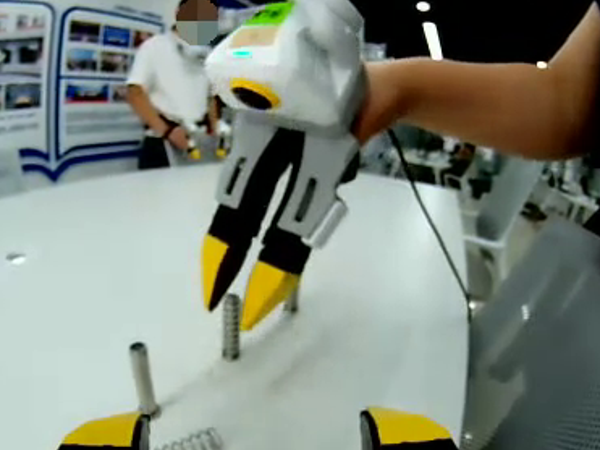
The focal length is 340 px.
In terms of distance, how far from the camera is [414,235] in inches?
27.83

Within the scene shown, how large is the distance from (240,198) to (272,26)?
0.104 m

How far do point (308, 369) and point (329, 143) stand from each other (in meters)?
0.183

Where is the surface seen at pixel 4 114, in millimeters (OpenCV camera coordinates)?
(-1749, -743, 1434)

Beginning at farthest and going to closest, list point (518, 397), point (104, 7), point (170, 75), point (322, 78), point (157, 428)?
point (104, 7)
point (170, 75)
point (518, 397)
point (157, 428)
point (322, 78)

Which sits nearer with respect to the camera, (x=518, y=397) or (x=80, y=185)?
(x=518, y=397)

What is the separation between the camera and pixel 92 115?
2.075 metres

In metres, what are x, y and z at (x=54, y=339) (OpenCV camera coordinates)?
(-0.223, 0.102, 0.243)

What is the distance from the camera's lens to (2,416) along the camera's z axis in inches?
5.63

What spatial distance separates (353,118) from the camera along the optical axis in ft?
0.646

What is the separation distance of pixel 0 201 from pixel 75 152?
61.53 inches

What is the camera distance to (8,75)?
1385 millimetres

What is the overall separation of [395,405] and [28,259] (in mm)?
506

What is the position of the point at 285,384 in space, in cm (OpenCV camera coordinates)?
(-0.9, 12.3, 24.7)

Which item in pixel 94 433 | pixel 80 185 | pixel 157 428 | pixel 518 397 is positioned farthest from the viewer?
pixel 80 185

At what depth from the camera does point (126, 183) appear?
98.3 centimetres

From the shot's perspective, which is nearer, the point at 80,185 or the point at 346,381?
the point at 346,381

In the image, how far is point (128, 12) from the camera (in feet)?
6.779

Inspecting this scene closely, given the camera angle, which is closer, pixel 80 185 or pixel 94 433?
pixel 94 433

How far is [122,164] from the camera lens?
7.914 ft

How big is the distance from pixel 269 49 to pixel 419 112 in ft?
0.464

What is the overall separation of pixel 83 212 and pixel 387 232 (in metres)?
0.658

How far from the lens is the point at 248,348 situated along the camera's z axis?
0.286m
